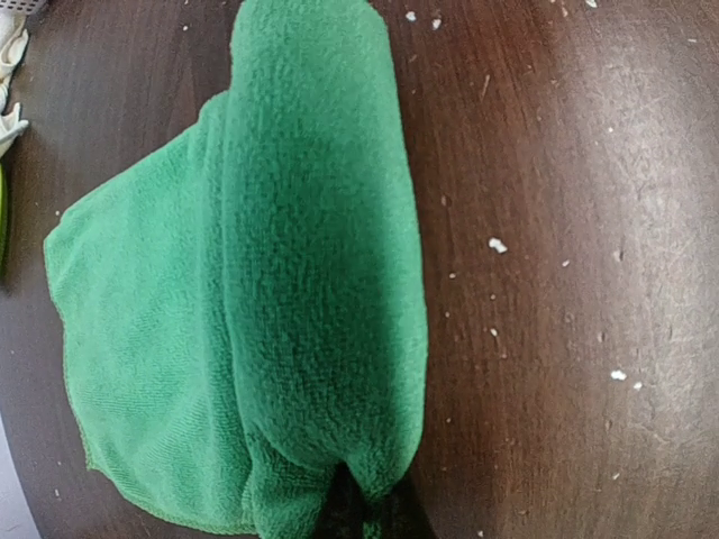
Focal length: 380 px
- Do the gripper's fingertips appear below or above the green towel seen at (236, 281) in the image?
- Below.
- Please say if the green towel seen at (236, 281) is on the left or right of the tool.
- Left.
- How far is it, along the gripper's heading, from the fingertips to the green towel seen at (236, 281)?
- 1.6 cm.
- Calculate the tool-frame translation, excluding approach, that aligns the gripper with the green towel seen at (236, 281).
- 3.3 cm left / 5.1 cm up.
